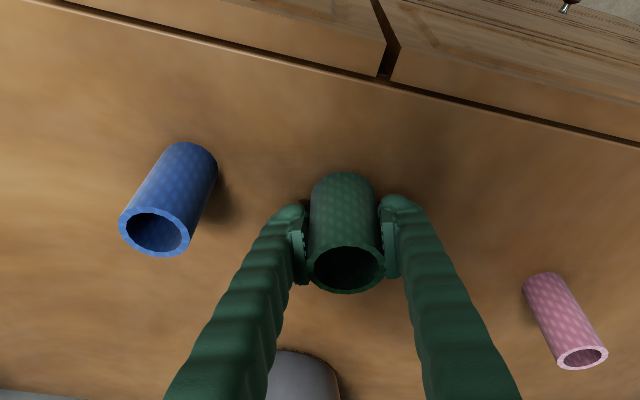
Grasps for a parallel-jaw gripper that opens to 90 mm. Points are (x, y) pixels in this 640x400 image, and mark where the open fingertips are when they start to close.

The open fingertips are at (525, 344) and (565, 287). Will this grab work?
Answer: Yes

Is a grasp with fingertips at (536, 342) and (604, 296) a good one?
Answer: Yes

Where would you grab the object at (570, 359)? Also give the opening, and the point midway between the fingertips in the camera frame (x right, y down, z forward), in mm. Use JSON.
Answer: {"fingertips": [[523, 330], [600, 306]], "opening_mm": 54, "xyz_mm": [178, 88, 277]}

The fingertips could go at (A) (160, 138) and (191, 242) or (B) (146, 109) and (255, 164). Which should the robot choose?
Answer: A

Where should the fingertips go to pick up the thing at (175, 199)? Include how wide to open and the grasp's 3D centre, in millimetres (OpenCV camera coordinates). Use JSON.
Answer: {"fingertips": [[123, 171], [221, 217]], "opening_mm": 58, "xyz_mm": [-83, -2, 213]}

